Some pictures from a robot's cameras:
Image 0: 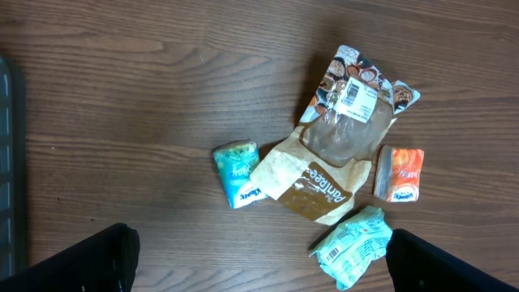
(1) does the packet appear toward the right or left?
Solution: right
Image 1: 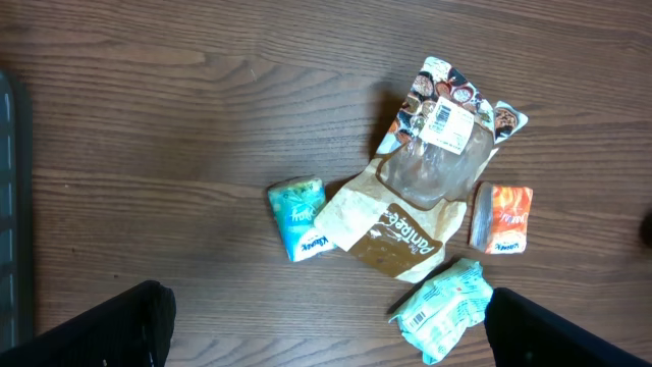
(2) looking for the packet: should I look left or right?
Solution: right
